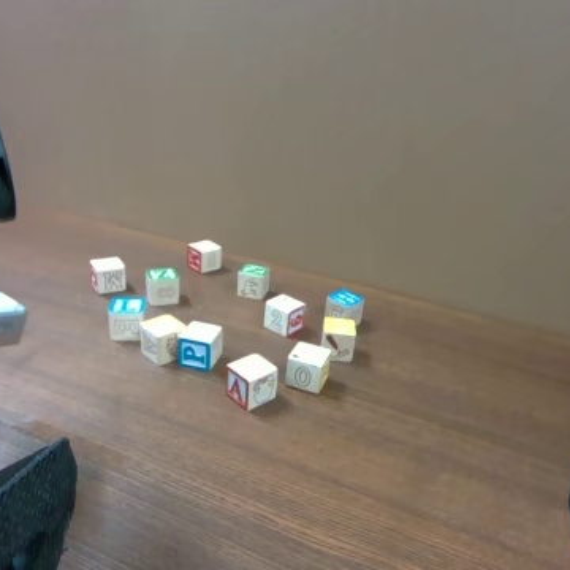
required lateral move for the blue-edged cube at (127, 309): left
approach-axis distance from fingertips to the blue-edged cube at (127, 309): 34 cm
lateral correction for the numeral cube at (250, 371): 6 cm left
